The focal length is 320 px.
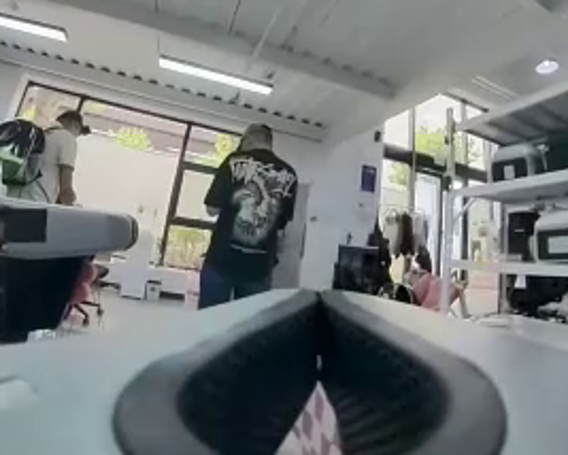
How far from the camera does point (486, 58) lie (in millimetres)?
2116

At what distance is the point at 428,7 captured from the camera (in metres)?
1.940

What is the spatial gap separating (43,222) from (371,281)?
17.754ft

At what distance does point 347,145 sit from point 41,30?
4.602m

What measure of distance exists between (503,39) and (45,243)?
2.946 m

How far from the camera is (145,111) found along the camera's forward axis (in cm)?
455.9

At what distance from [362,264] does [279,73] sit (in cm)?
327.0

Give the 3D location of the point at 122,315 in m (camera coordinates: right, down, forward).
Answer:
(-1.722, 1.005, 3.444)

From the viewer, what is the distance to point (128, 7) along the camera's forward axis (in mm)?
2435

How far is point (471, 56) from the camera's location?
225.6 centimetres

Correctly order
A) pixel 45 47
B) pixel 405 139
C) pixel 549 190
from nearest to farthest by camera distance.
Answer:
pixel 549 190 < pixel 45 47 < pixel 405 139

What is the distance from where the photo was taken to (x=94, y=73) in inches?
160.70

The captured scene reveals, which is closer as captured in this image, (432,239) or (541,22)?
(541,22)

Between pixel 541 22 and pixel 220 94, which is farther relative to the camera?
pixel 220 94

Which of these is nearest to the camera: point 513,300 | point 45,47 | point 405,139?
point 513,300

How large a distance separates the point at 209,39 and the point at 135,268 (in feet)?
10.002

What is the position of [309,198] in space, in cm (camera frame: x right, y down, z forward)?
(39.0, -43.2, 499.9)

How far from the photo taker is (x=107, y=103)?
4402 mm

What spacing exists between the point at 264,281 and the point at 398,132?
5015mm

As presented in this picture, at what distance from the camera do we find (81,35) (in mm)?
3185

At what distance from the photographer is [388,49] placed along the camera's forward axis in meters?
2.632

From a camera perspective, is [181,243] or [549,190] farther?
[181,243]

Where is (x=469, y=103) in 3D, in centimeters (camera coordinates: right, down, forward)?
(447.9, -280.2, 655.7)
